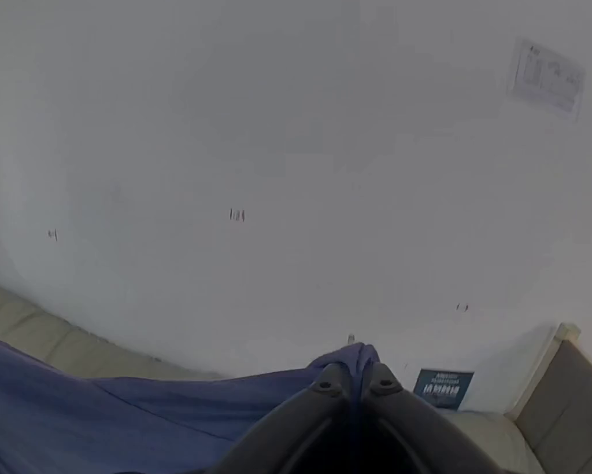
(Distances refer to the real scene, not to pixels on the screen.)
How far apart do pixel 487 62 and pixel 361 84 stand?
0.999ft

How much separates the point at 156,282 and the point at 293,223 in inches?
16.81

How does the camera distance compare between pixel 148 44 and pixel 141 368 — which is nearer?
pixel 148 44

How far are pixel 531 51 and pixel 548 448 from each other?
1028 millimetres

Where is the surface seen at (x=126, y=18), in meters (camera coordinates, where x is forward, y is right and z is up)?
(0.683, -0.480, 0.559)

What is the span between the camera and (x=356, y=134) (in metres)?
0.691

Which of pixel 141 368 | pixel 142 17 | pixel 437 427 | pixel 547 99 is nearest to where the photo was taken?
pixel 437 427

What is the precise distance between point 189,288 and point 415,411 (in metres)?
0.852

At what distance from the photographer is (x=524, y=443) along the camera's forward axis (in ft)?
2.114

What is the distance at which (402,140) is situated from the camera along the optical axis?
0.679 metres

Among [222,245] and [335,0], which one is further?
[222,245]

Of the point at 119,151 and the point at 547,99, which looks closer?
the point at 547,99

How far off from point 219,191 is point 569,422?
41.22 inches

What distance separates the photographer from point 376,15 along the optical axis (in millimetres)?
606

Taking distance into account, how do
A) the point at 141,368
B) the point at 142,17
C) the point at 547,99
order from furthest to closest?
the point at 141,368 → the point at 142,17 → the point at 547,99

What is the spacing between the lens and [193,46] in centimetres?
68.5

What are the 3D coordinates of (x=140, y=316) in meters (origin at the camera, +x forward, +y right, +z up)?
(0.914, -0.474, -0.233)

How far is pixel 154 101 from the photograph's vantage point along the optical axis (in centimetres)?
73.5

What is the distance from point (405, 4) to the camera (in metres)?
0.585

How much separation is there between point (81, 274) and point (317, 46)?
3.056 ft

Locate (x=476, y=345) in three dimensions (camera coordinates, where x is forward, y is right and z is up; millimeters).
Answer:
(799, 497, -314)

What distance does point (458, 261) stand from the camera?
0.737 metres

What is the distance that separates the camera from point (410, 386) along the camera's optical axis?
864 millimetres
